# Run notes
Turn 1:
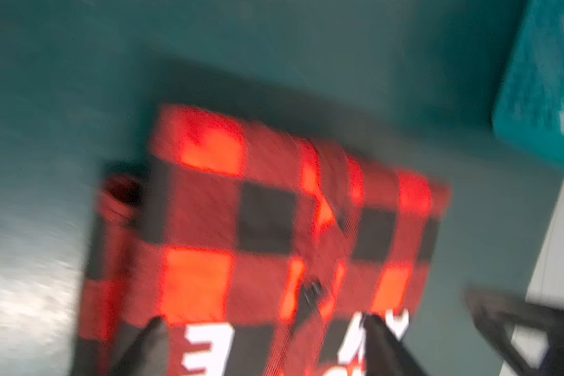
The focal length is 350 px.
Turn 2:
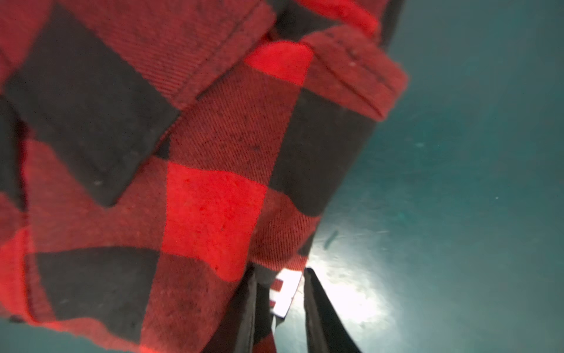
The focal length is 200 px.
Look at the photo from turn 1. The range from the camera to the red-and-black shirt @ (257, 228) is 8 inches.
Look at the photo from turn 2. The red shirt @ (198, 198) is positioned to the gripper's left.
